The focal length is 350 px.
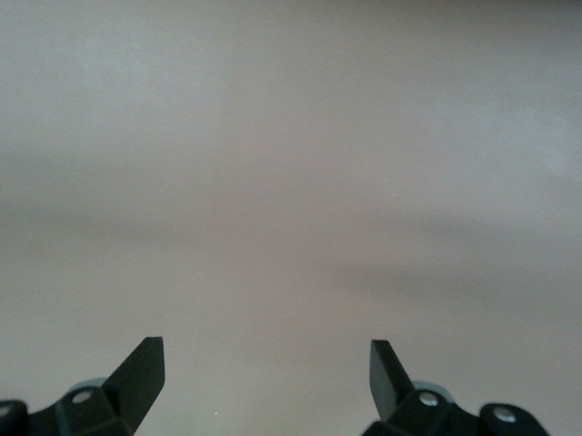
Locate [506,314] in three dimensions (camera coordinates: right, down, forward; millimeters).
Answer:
(336, 151, 551)

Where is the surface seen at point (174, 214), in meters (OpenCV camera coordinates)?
(-0.179, -0.007, 0.527)

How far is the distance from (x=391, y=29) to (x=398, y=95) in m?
0.09

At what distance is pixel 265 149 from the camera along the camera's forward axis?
50.2 cm

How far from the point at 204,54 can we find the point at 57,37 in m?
0.20

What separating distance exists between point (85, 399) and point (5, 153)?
22.19 inches

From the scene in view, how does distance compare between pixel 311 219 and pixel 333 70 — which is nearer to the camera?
pixel 333 70

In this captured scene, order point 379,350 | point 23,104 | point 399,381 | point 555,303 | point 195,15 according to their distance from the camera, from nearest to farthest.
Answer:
point 399,381, point 379,350, point 195,15, point 23,104, point 555,303

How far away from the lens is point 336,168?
19.90 inches

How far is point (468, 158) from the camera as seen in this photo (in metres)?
0.50

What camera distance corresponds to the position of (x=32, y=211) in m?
0.53

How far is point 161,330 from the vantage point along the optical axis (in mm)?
573

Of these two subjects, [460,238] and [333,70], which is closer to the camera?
[333,70]

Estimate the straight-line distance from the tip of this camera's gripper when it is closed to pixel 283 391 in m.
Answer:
0.49

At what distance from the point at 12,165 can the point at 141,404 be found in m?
0.55

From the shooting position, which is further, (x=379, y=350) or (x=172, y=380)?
(x=172, y=380)

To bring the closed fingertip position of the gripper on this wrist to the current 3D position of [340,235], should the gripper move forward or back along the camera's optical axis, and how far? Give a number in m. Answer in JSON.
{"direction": "forward", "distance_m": 0.365}

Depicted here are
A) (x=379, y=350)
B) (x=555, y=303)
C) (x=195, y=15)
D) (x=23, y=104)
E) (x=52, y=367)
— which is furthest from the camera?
(x=52, y=367)

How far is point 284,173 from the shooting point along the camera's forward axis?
509mm

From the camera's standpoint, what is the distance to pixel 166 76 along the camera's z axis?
0.48 meters

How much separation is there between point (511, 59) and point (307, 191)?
1.065ft

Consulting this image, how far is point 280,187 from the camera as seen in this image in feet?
1.69

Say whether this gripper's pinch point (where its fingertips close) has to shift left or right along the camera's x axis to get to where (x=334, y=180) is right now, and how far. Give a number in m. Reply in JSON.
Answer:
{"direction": "right", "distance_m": 0.070}

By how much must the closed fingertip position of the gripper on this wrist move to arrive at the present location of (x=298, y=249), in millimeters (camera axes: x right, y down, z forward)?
(19, -14, 371)

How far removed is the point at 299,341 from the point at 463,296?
0.27 meters

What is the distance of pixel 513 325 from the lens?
1.820 ft

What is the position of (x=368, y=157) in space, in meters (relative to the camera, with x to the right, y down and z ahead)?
(0.107, -0.088, 0.501)
